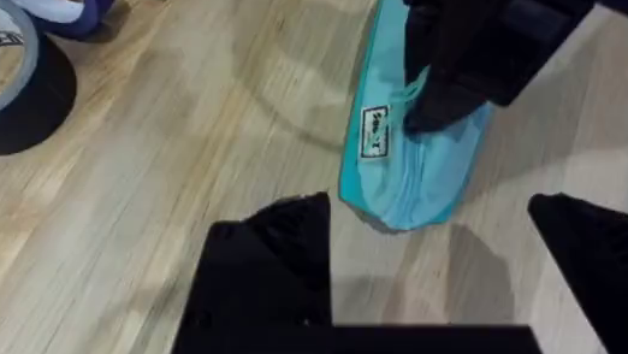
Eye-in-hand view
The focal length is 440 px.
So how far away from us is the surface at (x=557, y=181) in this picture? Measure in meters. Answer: Around 0.311 m
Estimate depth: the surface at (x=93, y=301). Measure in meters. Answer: Around 0.279 m
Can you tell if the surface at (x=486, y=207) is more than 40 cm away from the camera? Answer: No
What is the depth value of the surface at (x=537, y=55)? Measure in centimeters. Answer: Around 14.9 cm
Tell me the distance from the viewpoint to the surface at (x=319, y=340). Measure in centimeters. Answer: Around 10.0 cm
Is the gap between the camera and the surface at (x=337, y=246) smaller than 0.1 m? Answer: No
